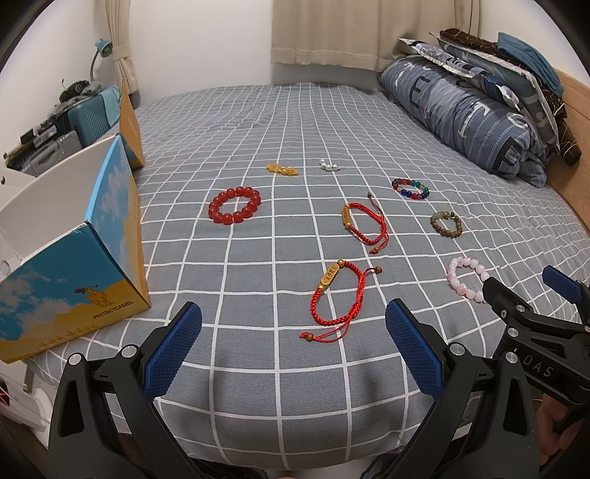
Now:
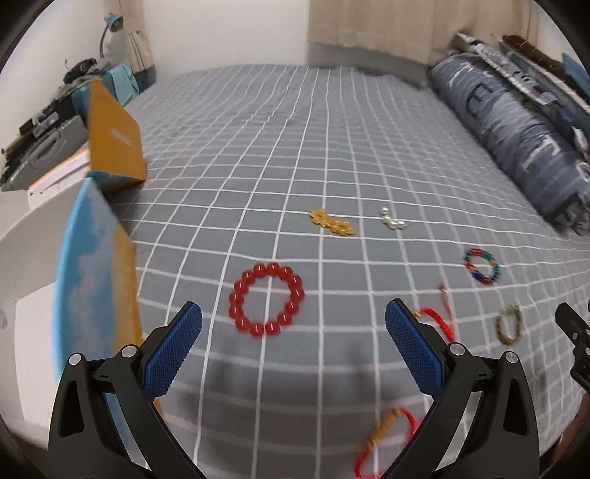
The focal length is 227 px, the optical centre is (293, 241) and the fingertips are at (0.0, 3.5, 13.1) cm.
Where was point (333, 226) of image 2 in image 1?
[283, 170]
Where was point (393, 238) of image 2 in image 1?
[329, 175]
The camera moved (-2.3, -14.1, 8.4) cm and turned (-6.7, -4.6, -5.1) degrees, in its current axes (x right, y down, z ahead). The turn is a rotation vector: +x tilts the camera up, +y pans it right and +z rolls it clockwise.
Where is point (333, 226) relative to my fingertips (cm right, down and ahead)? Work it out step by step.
Same point in image 1: (283, 170)
Lens distortion: small
Without the rotation = (283, 170) rotated by (6.7, 4.6, 5.1) degrees = (309, 140)
Shift in y = 140 - 226 = -86 px
Pixels from centre = 140 - 241 = -101 px
Depth = (focal length × move down - pixels from centre × move ahead) / shift = (227 × (-14.1) - (-101) × 8.4) / (-86) = (-3200.7 - (-848.4)) / (-86) = -2352.3 / (-86) = 27.4 cm
Right of the camera = (x - centre x) × depth / focal length = (333 - 293) × 27.4 / 227 = 4.8 cm
Down from the camera = (y - centre y) × depth / focal length = (226 - 241) × 27.4 / 227 = -1.8 cm
Offset = (right, down, depth) - fingertips = (4.8, -1.8, 27.4) - (0.0, 3.5, 13.1) = (4.8, -5.3, 14.3) cm
Between the fingers? no
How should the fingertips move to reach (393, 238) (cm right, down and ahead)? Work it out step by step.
Same point in image 1: (329, 175)
Lens distortion: small
Without the rotation = (329, 175) rotated by (6.7, 4.6, 5.1) degrees = (357, 148)
Shift in y = 148 - 238 = -90 px
Pixels from centre = 148 - 241 = -93 px
Depth = (focal length × move down - pixels from centre × move ahead) / shift = (227 × (-14.1) - (-93) × 8.4) / (-90) = (-3200.7 - (-781.2)) / (-90) = -2419.5 / (-90) = 26.9 cm
Right of the camera ≈ 12.7 cm
Down from the camera ≈ -0.5 cm
Offset = (right, down, depth) - fingertips = (12.7, -0.5, 26.9) - (0.0, 3.5, 13.1) = (12.7, -4.0, 13.8) cm
Between the fingers? no
